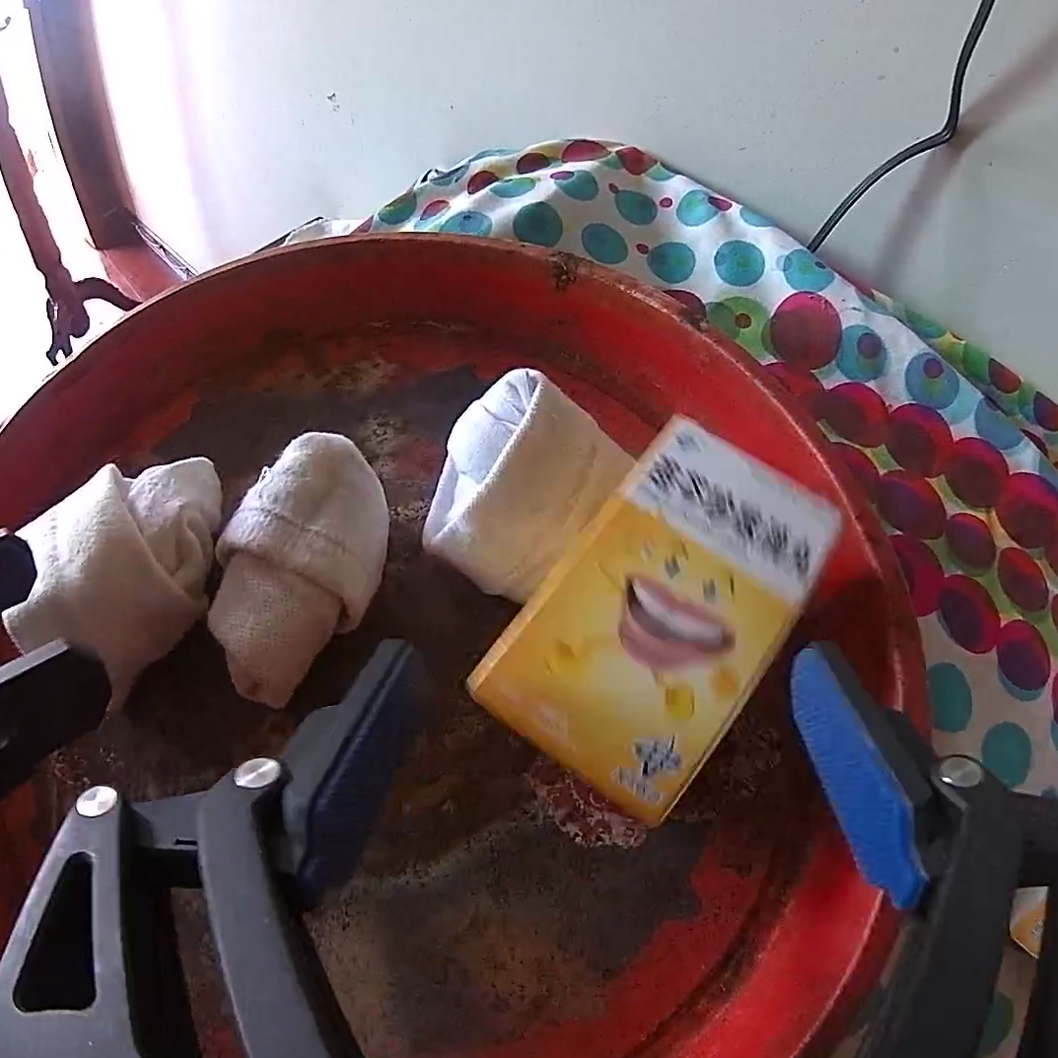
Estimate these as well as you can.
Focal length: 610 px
**Question:** How wide is the small box seen at (628, 665), for grasping purposes? Reply in plain English.
**Answer:** 2.2 inches or so.

**Question:** How far off is the small box seen at (628, 665) from whoever took this picture? Reply in plain English.
**Answer:** Roughly 5.4 inches.

